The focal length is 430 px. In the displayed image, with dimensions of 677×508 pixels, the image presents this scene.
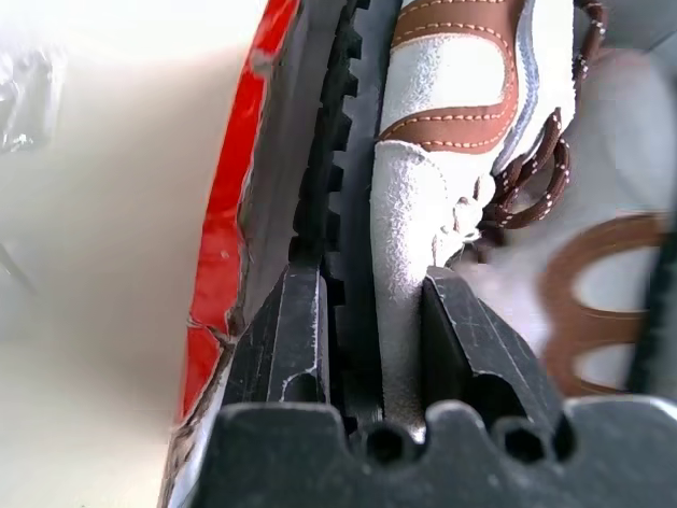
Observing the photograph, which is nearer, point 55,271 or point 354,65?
point 354,65

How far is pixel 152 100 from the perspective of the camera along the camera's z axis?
0.189 meters

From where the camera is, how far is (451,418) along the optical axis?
0.166 ft

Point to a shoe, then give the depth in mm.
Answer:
[427, 191], 89 mm

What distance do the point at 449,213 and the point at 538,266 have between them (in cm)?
4.0

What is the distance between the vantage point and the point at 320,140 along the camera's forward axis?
0.324 ft

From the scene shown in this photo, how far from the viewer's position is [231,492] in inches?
1.65

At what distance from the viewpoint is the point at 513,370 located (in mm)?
64

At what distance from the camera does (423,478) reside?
0.045 meters

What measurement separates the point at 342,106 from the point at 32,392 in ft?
0.530

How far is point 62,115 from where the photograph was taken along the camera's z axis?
0.601 feet

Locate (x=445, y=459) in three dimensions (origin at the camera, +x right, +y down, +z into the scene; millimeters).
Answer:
(12, 23, 47)

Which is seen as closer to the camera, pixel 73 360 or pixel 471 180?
pixel 471 180

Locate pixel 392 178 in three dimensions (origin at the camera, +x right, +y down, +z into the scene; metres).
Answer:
(0.011, -0.016, 0.089)

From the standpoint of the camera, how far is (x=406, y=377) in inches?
3.34

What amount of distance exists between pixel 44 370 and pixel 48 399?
0.037 feet

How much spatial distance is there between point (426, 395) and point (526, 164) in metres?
0.069
